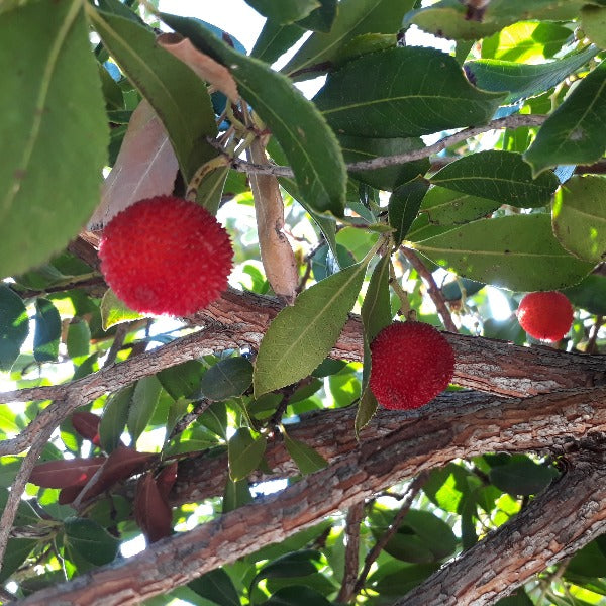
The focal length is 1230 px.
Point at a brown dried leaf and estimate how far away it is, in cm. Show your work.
Location: (137, 167)
Opposite edges: (101, 228), (160, 121)
Size in the image = sqrt((160 - 101)^2 + (228 - 121)^2) = 122 px
Real size: about 3.0 cm
Distance from the camera = focal length * real size / size in the image = 1230 * 3.0 / 122 = 30.2 cm
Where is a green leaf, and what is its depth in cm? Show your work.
Location: (282, 119)
Opposite edges: (165, 14), (344, 200)
Size in the image = sqrt((344 - 165)^2 + (200 - 14)^2) = 258 px
Real size: about 5.4 cm
Distance from the camera = focal length * real size / size in the image = 1230 * 5.4 / 258 = 25.7 cm
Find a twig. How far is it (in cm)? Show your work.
Location: (400, 157)
Opposite edges: (233, 169), (545, 117)
Size in the image = sqrt((545 - 233)^2 + (169 - 117)^2) = 316 px
Real size: about 7.6 cm
Distance from the camera = focal length * real size / size in the image = 1230 * 7.6 / 316 = 29.6 cm
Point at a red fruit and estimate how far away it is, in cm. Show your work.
Location: (166, 257)
Opposite edges: (101, 244), (230, 268)
Size in the image = sqrt((230 - 101)^2 + (268 - 244)^2) = 131 px
Real size: about 2.9 cm
Distance from the camera = focal length * real size / size in the image = 1230 * 2.9 / 131 = 27.2 cm
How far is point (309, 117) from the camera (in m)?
0.253
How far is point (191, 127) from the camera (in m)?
0.284
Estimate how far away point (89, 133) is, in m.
0.234
